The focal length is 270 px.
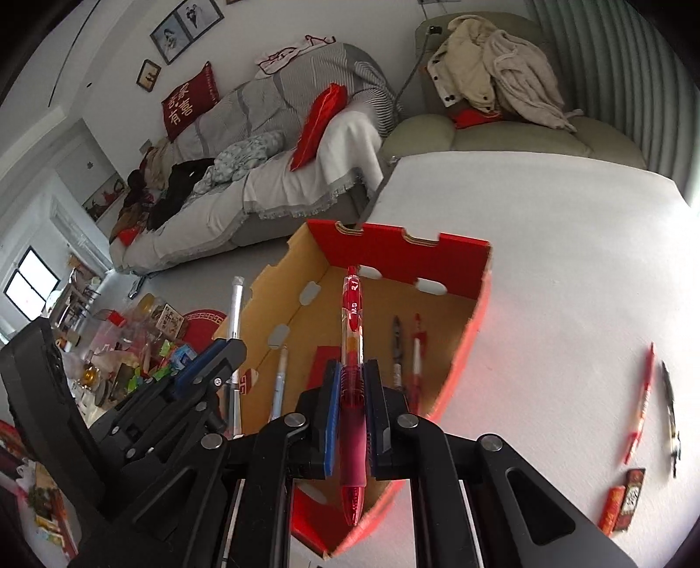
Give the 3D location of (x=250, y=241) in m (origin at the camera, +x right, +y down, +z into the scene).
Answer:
(-0.560, -0.310, 1.376)

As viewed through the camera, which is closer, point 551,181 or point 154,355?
point 551,181

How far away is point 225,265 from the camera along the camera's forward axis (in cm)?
155.5

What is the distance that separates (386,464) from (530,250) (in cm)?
34.9

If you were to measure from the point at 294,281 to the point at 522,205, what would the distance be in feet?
1.230

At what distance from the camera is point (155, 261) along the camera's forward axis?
1652 mm

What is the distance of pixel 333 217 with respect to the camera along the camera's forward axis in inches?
45.07

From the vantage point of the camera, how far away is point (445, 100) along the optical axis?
86.3cm

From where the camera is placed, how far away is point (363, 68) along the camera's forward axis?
1.069 metres

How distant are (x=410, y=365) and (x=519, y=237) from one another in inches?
9.46

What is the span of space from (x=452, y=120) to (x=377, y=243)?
3.299 feet

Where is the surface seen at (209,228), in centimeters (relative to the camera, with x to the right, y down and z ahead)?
(-78.7, -38.8, 130.3)

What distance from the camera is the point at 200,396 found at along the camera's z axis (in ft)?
0.441

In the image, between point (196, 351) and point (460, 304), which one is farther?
point (196, 351)

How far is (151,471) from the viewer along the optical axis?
0.077 m

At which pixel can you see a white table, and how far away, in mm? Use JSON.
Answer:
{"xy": [546, 261], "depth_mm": 282}

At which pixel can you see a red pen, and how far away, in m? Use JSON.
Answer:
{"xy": [352, 332], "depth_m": 0.132}

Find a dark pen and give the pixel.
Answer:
(670, 410)

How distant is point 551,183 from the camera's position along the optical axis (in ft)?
1.177

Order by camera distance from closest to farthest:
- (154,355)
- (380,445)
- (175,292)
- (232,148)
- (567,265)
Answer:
(380,445) < (567,265) < (154,355) < (232,148) < (175,292)
